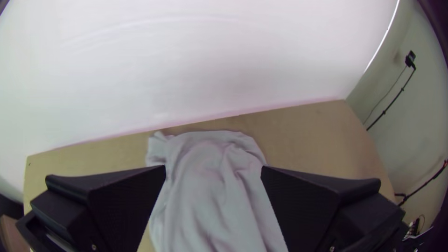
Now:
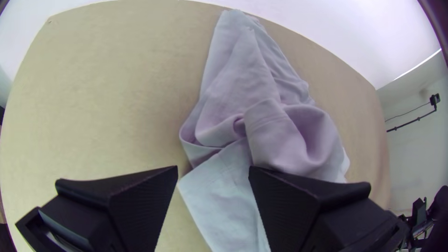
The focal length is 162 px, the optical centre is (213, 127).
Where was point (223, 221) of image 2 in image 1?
out of view
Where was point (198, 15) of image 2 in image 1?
[125, 155]
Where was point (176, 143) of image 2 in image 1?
out of view
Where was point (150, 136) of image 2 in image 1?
out of view
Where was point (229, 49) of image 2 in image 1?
hidden
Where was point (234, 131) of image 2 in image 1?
out of view
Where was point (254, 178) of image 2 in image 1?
on the gripper
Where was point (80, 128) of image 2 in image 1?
out of view
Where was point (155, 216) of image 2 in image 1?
on the gripper
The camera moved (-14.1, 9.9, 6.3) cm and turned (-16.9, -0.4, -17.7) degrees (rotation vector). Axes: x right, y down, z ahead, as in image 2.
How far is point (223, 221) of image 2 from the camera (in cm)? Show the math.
Same point in image 1: out of view, so can't triangulate
Estimated depth ≈ 12.8 cm
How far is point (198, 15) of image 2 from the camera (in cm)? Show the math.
Same point in image 1: (125, 155)
Lens distortion: too large to triangulate
Estimated depth ≈ 21.3 cm
